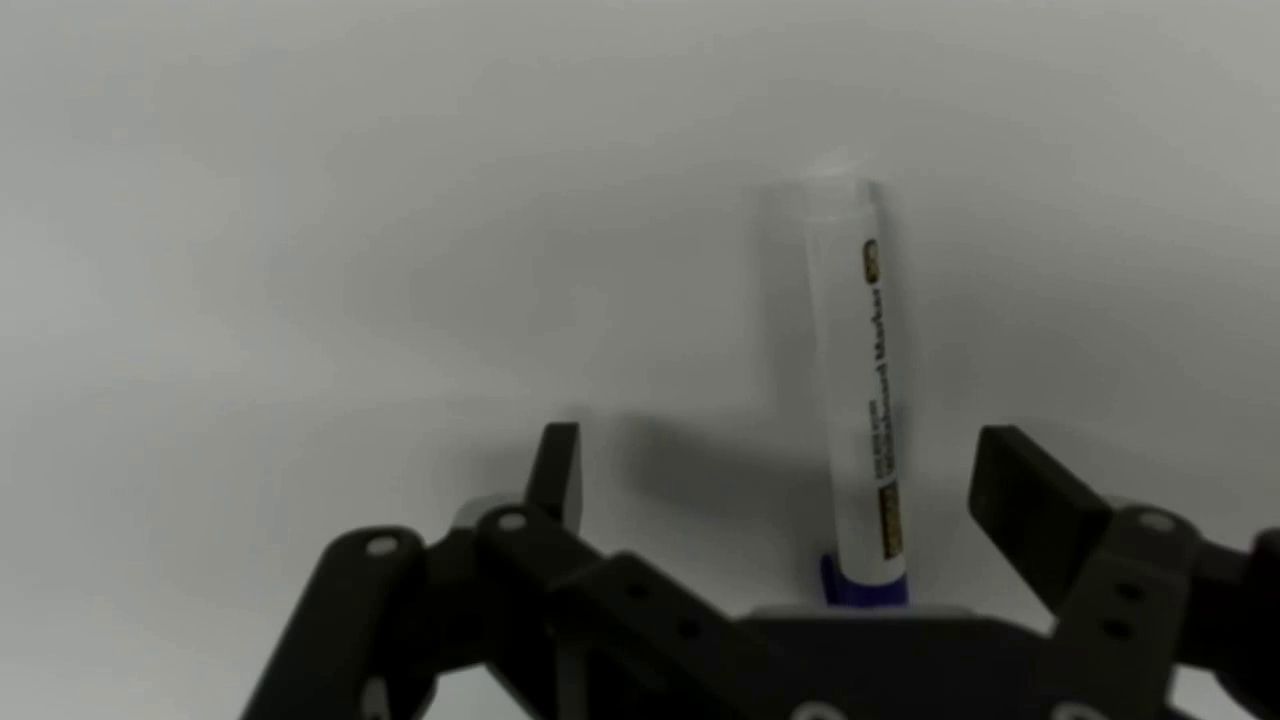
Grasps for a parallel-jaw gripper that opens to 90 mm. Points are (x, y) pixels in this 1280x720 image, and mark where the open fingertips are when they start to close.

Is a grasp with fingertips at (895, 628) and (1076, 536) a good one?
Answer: No

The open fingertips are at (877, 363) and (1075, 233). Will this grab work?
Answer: No

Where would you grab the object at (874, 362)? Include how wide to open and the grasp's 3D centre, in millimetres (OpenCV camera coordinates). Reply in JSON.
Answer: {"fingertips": [[774, 412], [933, 400]], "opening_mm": 37, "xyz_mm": [50, 10, 174]}

